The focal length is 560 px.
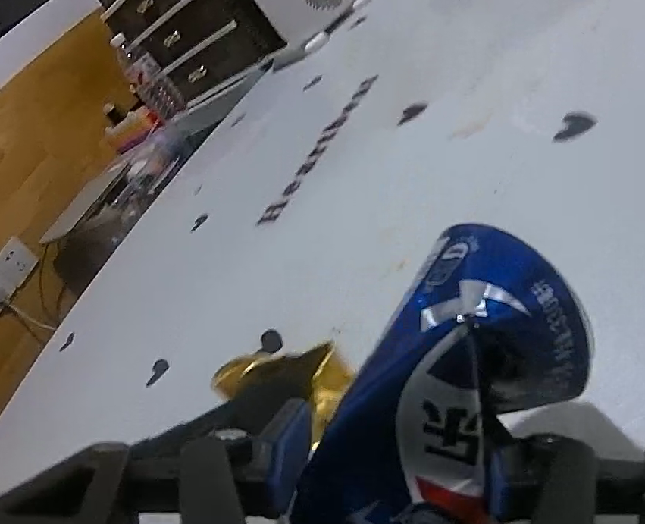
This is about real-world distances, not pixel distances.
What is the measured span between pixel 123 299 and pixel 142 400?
207 millimetres

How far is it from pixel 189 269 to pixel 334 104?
233 millimetres

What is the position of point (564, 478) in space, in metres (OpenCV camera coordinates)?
(0.037, 0.034, 0.077)

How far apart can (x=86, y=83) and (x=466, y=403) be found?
4.683ft

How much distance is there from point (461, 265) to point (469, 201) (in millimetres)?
209

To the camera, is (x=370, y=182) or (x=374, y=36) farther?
(x=374, y=36)

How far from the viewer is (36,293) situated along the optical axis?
1.172 m

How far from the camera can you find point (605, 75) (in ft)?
1.036

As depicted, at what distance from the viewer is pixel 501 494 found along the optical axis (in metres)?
0.089

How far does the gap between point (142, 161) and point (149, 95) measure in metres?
0.153

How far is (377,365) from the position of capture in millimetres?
111

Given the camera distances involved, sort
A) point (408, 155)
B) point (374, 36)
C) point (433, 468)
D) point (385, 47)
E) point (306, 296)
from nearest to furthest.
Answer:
point (433, 468), point (306, 296), point (408, 155), point (385, 47), point (374, 36)

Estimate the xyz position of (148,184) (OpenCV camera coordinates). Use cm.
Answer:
(-32.4, -14.2, 100.5)

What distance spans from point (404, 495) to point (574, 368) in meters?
0.046

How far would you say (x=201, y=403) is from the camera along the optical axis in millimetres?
339

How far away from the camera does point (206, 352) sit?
1.243 ft

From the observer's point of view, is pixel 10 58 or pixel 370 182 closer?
pixel 370 182

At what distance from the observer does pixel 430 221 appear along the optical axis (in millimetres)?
324

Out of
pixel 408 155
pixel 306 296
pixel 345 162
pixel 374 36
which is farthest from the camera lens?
pixel 374 36

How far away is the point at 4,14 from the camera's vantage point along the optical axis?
1200mm

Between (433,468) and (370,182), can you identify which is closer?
(433,468)

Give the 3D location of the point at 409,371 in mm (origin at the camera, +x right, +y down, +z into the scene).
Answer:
(16, 21, 105)

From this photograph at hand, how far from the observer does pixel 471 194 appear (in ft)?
1.041
